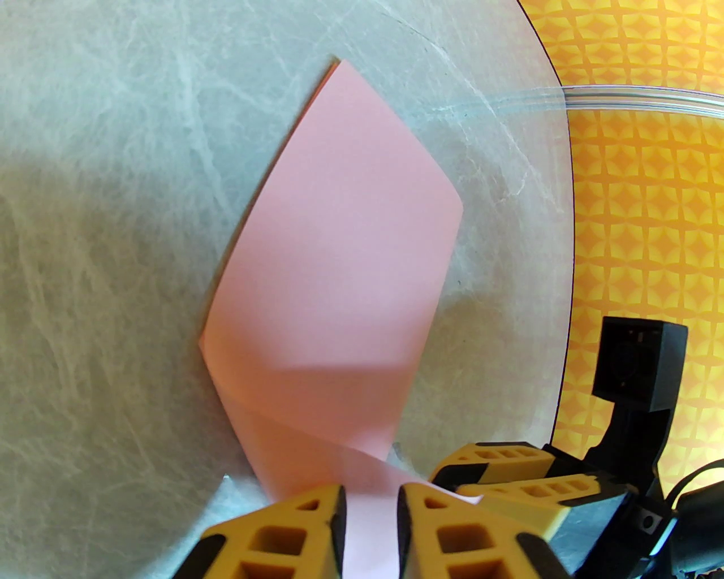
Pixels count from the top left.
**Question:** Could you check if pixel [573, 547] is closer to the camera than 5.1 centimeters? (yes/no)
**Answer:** No.

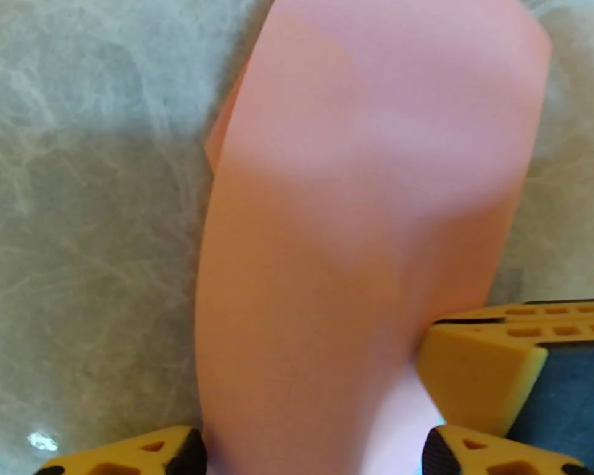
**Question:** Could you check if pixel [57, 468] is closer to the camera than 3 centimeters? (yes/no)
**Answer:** No.

